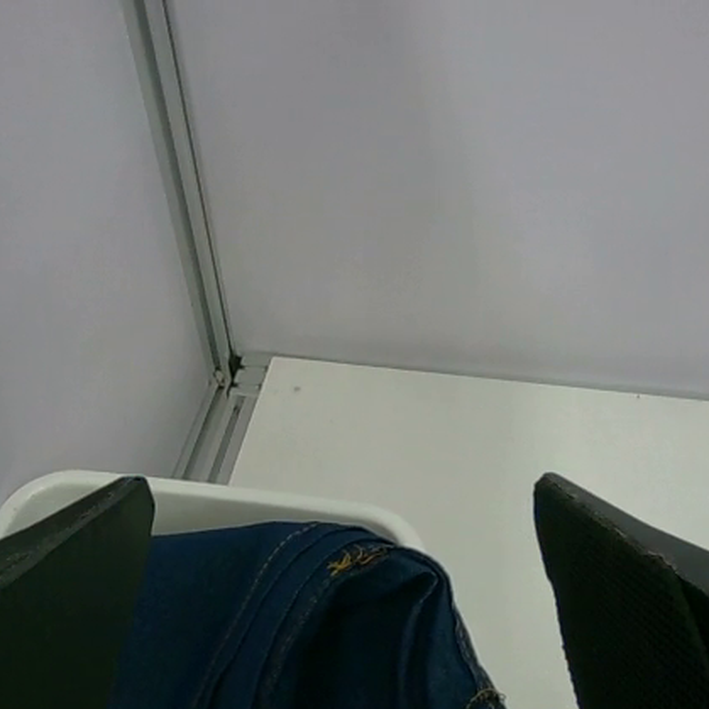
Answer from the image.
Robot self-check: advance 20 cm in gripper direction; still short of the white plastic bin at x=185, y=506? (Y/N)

N

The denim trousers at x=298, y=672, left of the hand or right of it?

For the denim trousers, it's left.

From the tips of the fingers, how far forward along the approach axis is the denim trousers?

The denim trousers are 2.3 cm ahead.

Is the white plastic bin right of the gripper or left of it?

Left, I think.

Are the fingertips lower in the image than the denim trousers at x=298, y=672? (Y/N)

N.

